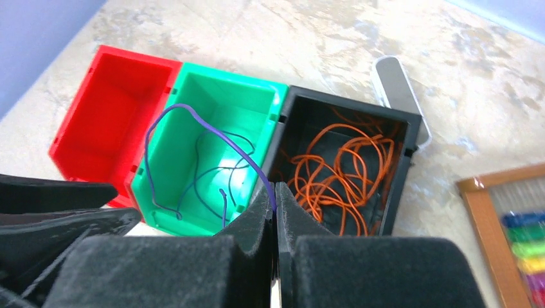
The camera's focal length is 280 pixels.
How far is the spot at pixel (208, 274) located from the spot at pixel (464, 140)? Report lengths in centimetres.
about 33.6 cm

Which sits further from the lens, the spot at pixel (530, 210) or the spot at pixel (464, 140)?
the spot at pixel (464, 140)

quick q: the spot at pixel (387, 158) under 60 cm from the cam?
yes

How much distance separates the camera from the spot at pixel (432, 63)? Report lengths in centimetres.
about 32.0 cm

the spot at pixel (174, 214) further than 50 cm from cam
no

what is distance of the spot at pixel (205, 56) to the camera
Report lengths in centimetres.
about 39.0 cm

